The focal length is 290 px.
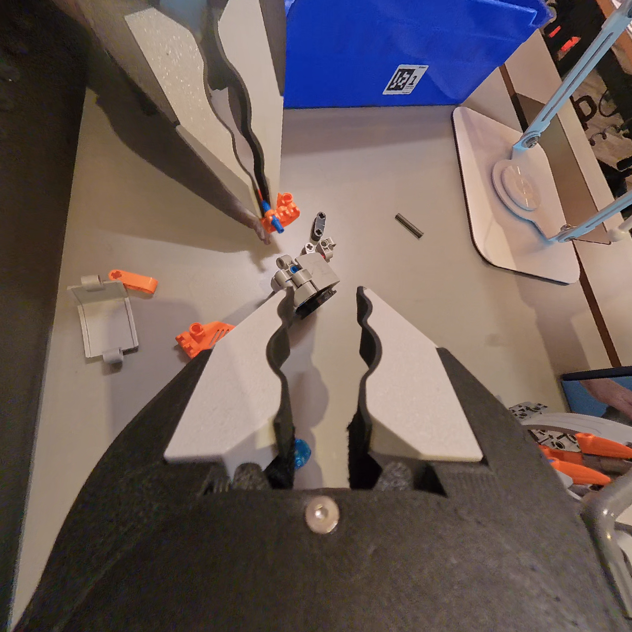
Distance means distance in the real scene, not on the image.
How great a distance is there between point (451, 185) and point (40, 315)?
14.16 inches

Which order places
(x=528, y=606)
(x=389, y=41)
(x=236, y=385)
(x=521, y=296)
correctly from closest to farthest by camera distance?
(x=528, y=606) < (x=236, y=385) < (x=389, y=41) < (x=521, y=296)

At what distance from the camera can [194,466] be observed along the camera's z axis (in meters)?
0.061

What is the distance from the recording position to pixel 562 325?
302 millimetres

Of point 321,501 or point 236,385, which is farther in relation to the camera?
point 236,385

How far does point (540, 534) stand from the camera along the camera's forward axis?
1.93 inches

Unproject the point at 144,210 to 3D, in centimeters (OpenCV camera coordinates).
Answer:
(-11.2, -6.9, 19.2)

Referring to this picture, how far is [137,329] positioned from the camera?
0.170 metres

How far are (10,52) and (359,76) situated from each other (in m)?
0.240

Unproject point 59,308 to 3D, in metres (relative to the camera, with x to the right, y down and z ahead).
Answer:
(-0.140, -0.003, 0.161)

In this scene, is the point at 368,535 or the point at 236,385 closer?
the point at 368,535

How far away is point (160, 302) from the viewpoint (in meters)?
0.178

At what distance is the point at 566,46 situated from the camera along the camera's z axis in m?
1.857

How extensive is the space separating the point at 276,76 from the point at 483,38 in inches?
9.80

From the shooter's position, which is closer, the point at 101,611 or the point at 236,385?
the point at 101,611

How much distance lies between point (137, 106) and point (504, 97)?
1.587ft

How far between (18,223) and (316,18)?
0.721 ft

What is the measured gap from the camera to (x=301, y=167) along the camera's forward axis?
248 millimetres

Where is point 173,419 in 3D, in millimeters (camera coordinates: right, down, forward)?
(-35, 26, 71)

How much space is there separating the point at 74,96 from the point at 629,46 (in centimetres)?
205.7

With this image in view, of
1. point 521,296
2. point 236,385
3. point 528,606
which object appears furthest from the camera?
point 521,296

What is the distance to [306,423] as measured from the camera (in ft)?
0.608

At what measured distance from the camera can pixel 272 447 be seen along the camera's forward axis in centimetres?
7.2
